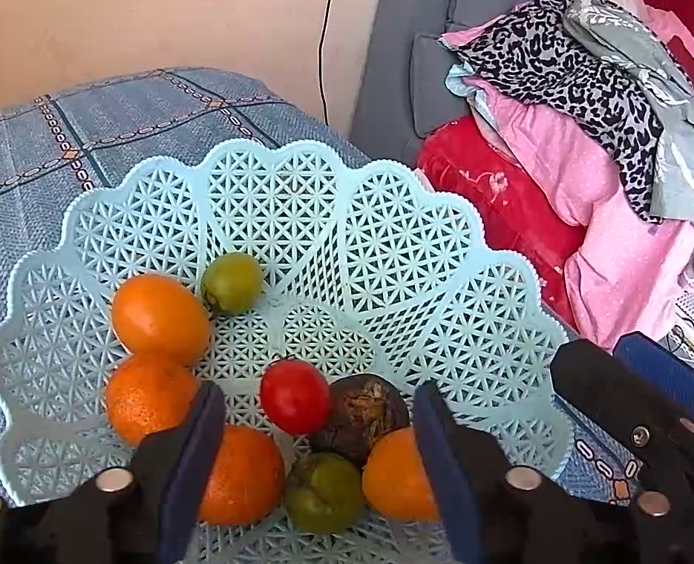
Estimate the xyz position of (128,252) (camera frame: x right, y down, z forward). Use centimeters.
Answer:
(-10.1, -1.4, 19.4)

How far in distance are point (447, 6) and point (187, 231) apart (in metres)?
1.43

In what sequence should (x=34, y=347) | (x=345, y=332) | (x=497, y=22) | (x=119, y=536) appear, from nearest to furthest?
(x=119, y=536), (x=34, y=347), (x=345, y=332), (x=497, y=22)

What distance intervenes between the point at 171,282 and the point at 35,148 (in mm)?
217

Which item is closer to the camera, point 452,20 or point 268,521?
point 268,521

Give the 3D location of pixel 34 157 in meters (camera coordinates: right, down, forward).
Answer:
(-0.228, -0.092, 0.270)

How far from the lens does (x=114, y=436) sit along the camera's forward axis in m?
0.15

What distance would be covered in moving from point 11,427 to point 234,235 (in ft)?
0.47

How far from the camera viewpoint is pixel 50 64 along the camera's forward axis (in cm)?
77.7

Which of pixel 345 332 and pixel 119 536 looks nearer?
pixel 119 536

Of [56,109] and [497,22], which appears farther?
[497,22]

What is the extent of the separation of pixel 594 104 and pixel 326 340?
1.10m

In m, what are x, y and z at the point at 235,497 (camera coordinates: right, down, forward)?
(-0.035, 0.069, 0.132)

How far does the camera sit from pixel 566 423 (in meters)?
0.14

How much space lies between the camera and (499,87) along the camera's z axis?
117.1cm

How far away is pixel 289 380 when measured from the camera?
0.14 metres

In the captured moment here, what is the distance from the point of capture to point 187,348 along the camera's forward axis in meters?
0.17

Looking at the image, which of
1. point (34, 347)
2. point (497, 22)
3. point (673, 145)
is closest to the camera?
point (34, 347)

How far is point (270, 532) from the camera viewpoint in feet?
0.47

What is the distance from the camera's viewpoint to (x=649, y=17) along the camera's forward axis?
5.236 ft

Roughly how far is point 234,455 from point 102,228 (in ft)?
0.39

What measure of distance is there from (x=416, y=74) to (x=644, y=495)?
140.5cm

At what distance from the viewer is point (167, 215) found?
0.21 metres
